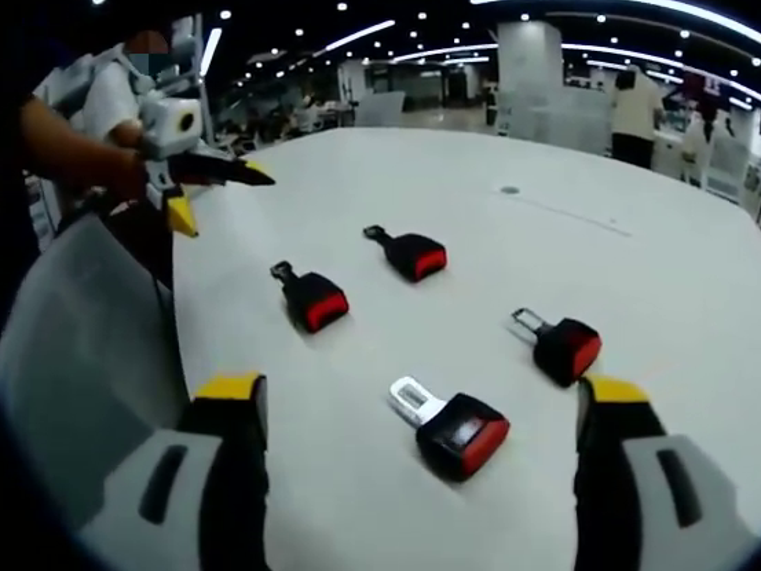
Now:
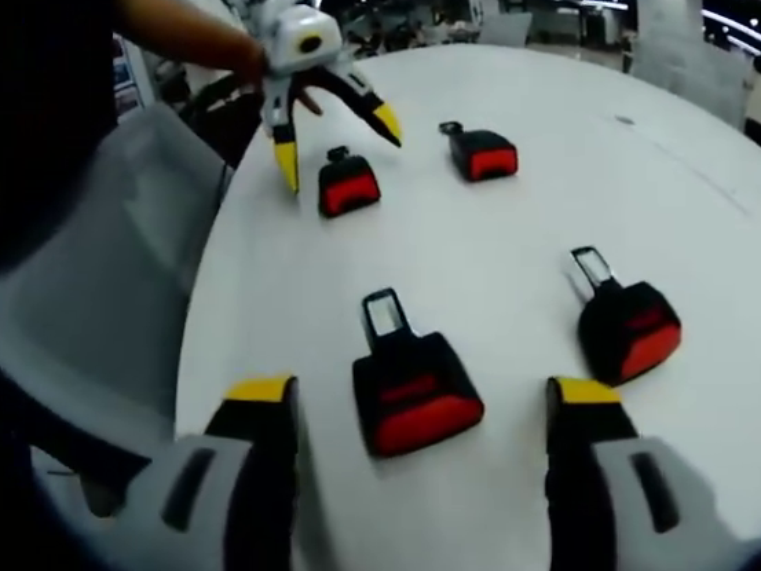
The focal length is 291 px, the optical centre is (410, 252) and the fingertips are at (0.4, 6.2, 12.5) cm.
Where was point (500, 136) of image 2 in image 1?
[426, 238]
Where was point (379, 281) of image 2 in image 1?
[385, 375]
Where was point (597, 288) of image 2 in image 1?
[537, 332]
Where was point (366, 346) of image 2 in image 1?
[403, 423]
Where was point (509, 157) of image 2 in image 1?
[441, 255]
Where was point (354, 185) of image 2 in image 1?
[328, 303]
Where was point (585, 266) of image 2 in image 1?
[523, 321]
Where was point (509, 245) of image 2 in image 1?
[464, 323]
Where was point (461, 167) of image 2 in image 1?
[401, 270]
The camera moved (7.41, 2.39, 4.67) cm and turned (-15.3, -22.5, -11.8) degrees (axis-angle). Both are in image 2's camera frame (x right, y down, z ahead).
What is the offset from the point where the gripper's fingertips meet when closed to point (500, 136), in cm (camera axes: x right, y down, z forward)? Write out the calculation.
In image 1: (426, 238)
Lens distortion: too large to triangulate
Depth ≈ 25.0 cm
Right of the camera ≈ 8.5 cm
Down from the camera ≈ -10.9 cm
From the fingertips = (right, down, depth) − fingertips = (8.5, -10.9, 25.0) − (0.4, 6.2, 12.5) = (8.1, -17.1, 12.5) cm
Is that point where the fingertips would close? no
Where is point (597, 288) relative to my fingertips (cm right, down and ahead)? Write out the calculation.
In image 1: (537, 332)
Lens distortion: too large to triangulate
Depth ≈ 13.1 cm
Right of the camera ≈ 10.0 cm
Down from the camera ≈ 1.9 cm
From the fingertips = (right, down, depth) − fingertips = (10.0, 1.9, 13.1) − (0.4, 6.2, 12.5) = (9.6, -4.3, 0.6) cm
Is that point where the fingertips would close? no
